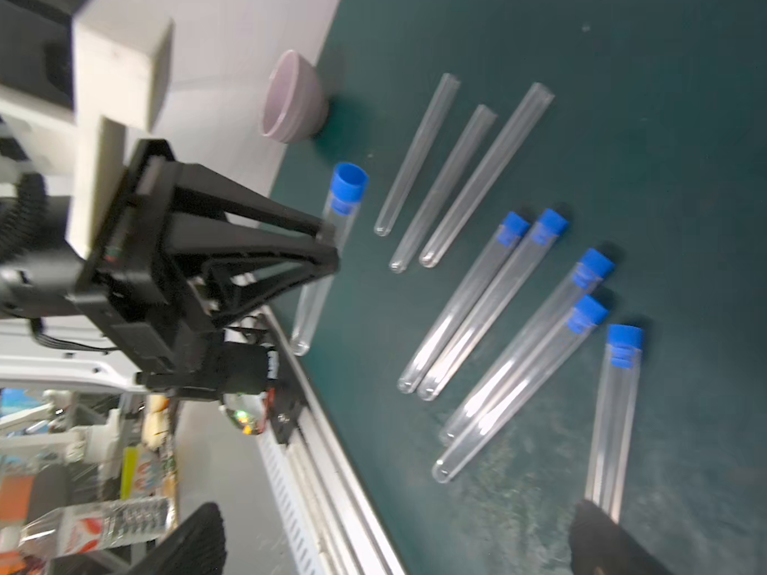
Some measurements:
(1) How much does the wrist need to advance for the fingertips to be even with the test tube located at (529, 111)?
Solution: 25.2 centimetres
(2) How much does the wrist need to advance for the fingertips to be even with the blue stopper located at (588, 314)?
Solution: 13.1 centimetres
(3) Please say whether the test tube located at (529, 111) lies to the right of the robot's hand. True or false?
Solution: True
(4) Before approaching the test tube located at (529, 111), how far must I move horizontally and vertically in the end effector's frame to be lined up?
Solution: 10.1 centimetres right, then 8.7 centimetres up
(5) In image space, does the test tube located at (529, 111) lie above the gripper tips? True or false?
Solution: True
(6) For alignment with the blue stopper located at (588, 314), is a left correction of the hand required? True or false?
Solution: False
